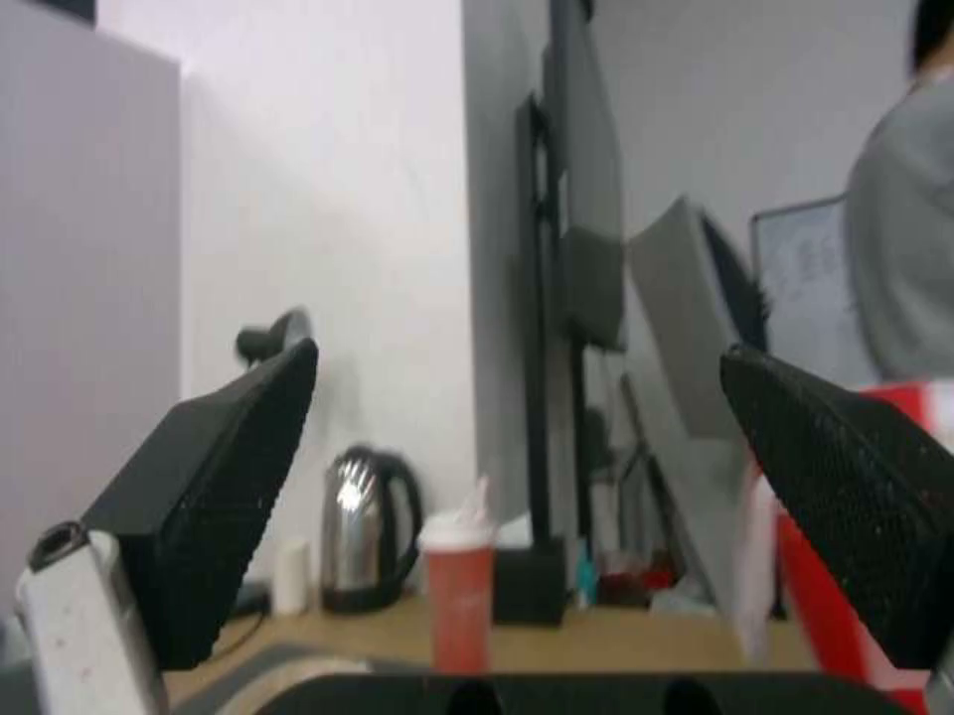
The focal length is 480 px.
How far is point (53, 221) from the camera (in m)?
1.104
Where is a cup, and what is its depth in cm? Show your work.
Position in the image: (455, 544)
Endpoints: (428, 592), (491, 594)
Size in pixels = sqrt((491 - 428)^2 + (594 - 592)^2) = 63 px
True size: about 7.0 cm
Distance = focal length * true size / size in pixels = 480 * 7.0 / 63 = 53.3 cm
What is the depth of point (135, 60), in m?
1.232
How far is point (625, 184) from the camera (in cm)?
297.4
